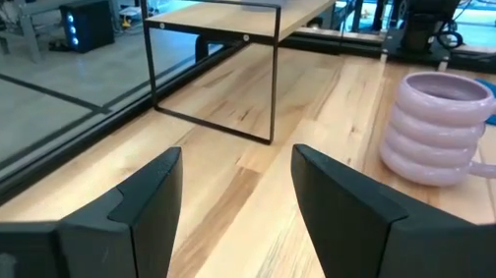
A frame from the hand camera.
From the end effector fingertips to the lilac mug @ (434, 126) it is 0.295 metres.
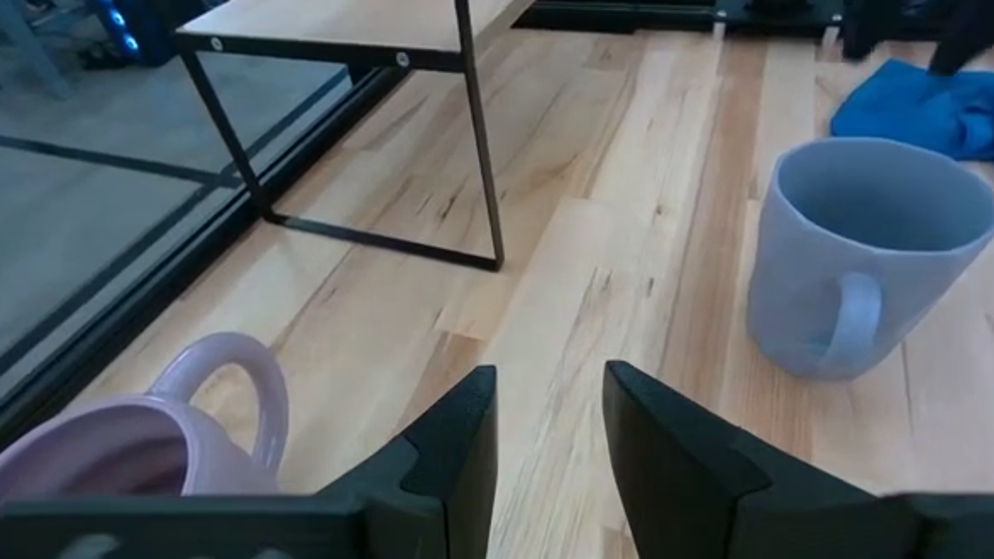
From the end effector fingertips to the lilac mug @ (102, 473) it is 0.185 metres.
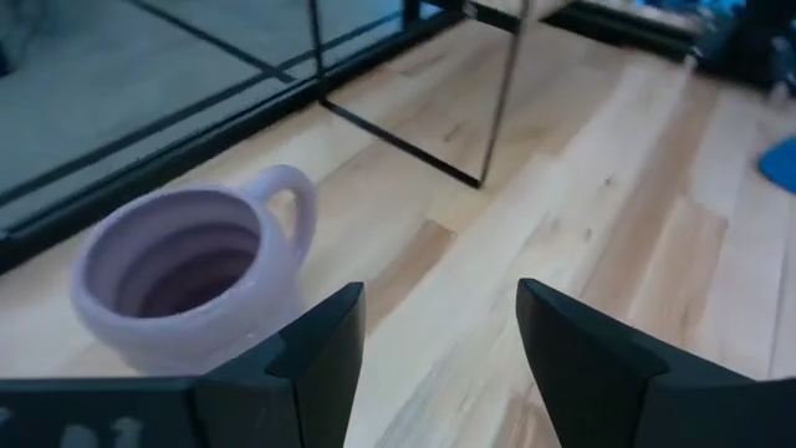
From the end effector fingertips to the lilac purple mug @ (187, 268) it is 0.165 metres.
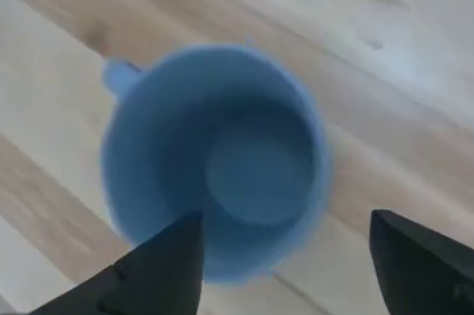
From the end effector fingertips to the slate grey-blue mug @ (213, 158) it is 0.144 metres.
